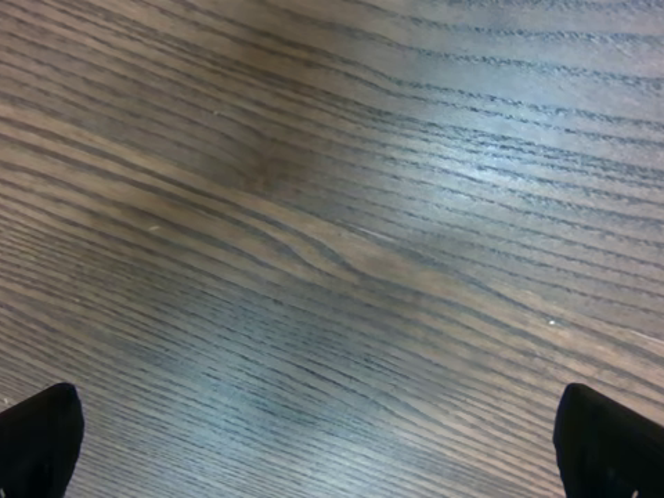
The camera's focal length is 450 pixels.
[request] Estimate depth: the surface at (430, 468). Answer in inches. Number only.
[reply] 7.3
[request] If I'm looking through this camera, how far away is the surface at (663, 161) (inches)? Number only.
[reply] 6.0
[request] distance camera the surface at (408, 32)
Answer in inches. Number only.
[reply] 5.8
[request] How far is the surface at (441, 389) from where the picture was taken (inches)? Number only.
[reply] 6.9
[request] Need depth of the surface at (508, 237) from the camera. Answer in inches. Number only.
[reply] 6.3
